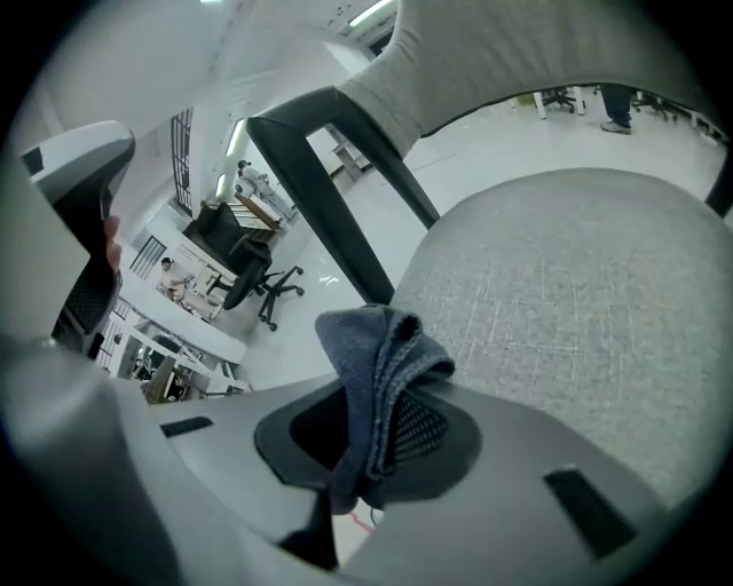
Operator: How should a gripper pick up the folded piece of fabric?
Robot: Pinch a raised fold gently and lift it straight up so it doesn't snag.
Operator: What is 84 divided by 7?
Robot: 84 divided by 7 is 12.
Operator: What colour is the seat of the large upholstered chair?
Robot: The seat is light grey.
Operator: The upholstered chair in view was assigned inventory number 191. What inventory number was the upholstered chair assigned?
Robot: The upholstered chair was assigned inventory number 191.
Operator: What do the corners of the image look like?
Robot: Dark and rounded off
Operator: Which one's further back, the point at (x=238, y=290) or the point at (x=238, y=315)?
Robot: point at (x=238, y=315)
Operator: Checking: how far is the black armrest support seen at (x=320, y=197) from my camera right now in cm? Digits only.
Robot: 13
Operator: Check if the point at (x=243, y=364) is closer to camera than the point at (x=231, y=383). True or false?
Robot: false
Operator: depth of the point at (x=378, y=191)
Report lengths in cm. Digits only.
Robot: 184
